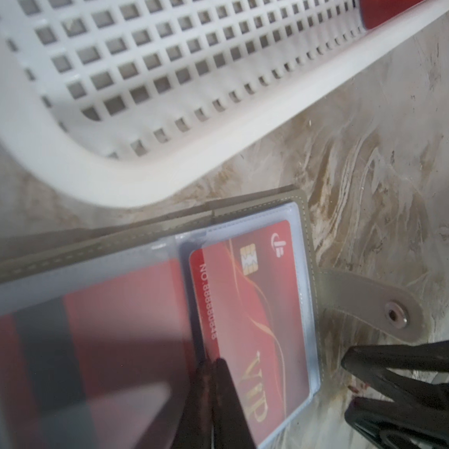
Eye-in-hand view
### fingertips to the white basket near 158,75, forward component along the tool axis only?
roughly 1.7 inches

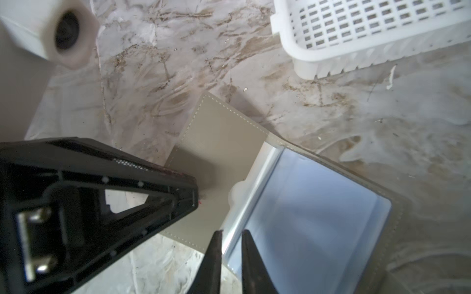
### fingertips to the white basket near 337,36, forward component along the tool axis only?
roughly 3.8 inches

